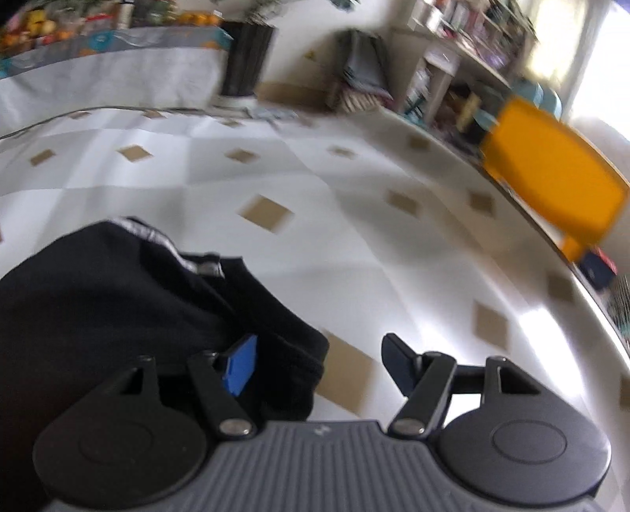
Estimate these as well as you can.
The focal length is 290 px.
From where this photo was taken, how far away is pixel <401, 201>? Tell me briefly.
It's 36.0 centimetres away.
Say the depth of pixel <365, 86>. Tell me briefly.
About 135.0 centimetres from the camera.
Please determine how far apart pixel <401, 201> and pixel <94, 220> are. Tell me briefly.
My estimate is 36.5 centimetres.
